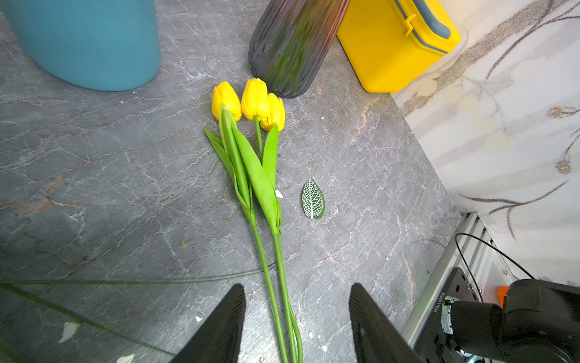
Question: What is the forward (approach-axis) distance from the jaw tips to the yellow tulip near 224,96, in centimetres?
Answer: 17.5

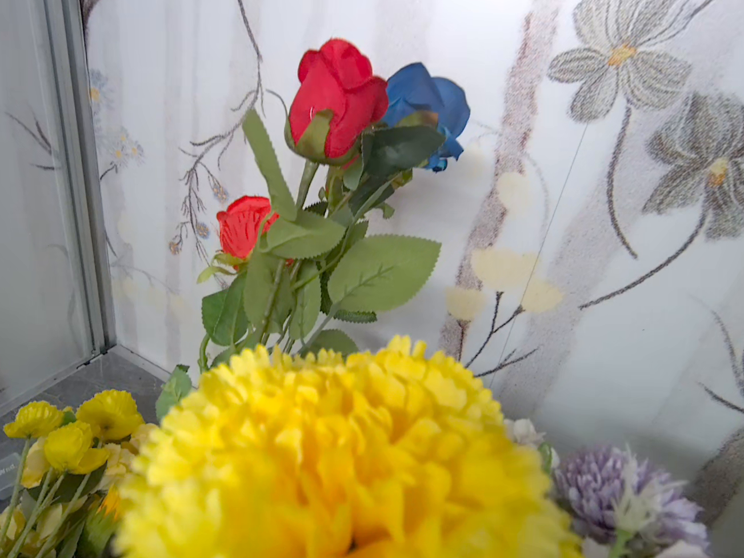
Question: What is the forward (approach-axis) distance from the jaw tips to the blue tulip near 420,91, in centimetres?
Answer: 18.3

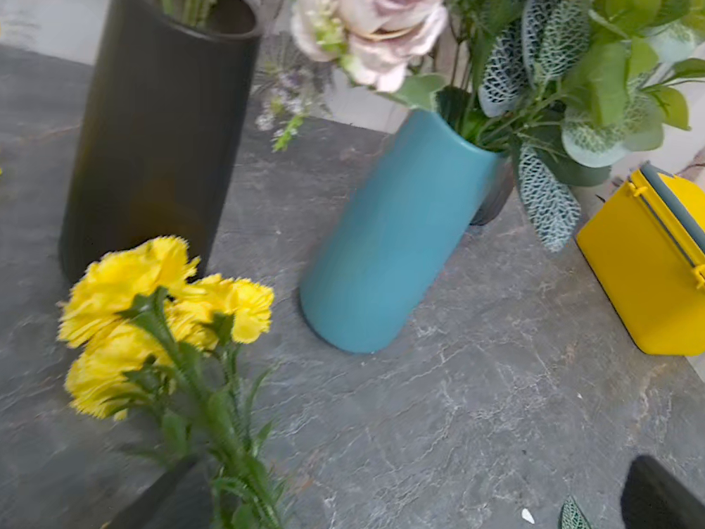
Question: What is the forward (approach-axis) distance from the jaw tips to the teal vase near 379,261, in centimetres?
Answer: 22.9

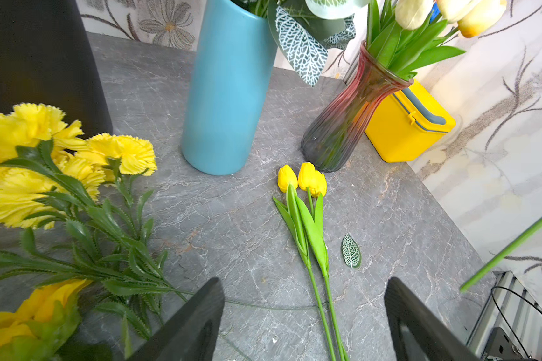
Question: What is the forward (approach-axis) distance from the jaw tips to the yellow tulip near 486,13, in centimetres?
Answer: 21.0

